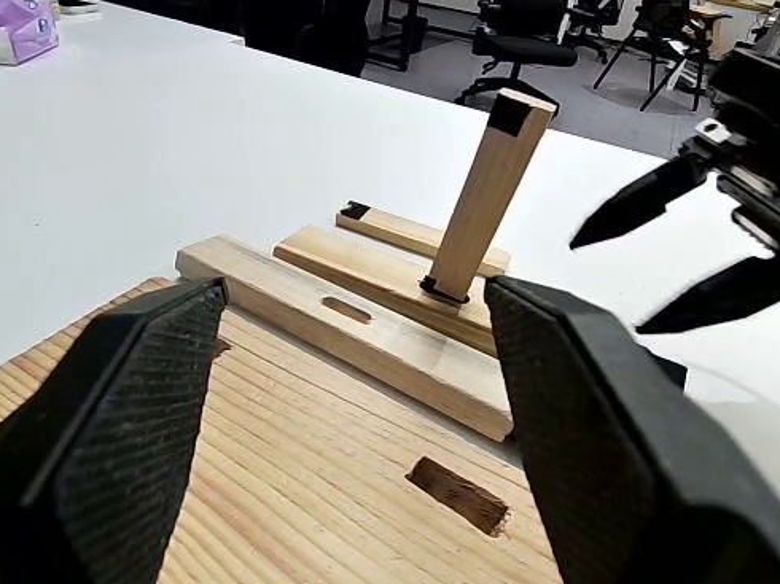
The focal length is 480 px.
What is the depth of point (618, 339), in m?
0.067
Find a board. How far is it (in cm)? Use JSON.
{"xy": [459, 381], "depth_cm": 23.7}
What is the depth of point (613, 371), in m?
0.062
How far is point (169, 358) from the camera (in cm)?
7.5
